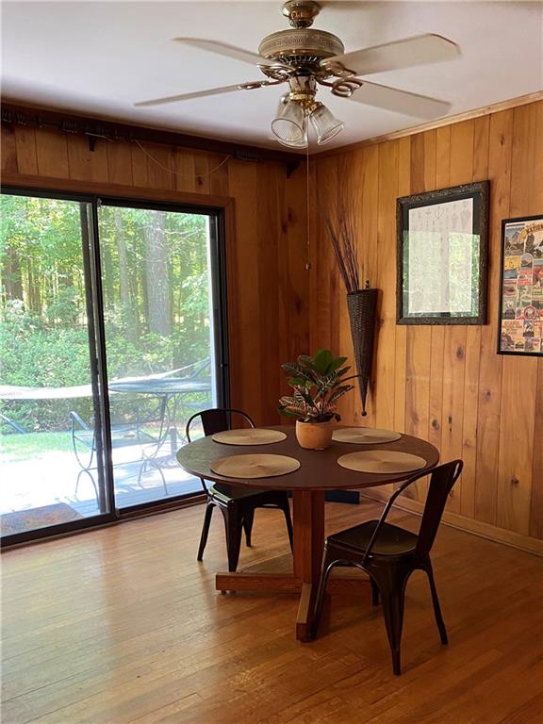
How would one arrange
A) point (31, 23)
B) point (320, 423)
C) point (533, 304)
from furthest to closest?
point (533, 304) → point (320, 423) → point (31, 23)

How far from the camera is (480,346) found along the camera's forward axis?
10.9 feet

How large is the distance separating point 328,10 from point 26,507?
3.04 meters

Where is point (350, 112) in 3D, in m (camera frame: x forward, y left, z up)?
(3.23, -0.45, 1.42)

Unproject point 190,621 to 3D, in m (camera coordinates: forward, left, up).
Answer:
(2.49, 0.35, -1.14)

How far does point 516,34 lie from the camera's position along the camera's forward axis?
7.29 ft

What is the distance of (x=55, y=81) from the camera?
2699mm

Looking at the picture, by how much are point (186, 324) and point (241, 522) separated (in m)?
1.60

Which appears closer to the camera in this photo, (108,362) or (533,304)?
(533,304)

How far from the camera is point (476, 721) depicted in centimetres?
187

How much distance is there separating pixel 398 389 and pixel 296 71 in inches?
93.3

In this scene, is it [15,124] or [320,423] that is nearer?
[320,423]

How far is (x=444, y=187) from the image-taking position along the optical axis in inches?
136

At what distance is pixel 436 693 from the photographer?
2.01 meters

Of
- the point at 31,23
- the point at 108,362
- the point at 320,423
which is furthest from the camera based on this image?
the point at 108,362

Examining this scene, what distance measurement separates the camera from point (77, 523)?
3.52m

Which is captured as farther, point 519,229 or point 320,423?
point 519,229

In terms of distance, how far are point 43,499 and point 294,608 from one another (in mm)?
1757

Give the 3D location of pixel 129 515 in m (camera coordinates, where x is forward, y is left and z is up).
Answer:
(3.72, 0.93, -1.01)

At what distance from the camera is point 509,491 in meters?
3.25

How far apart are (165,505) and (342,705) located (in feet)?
7.10

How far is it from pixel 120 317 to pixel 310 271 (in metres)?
1.56

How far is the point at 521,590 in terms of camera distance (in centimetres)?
273
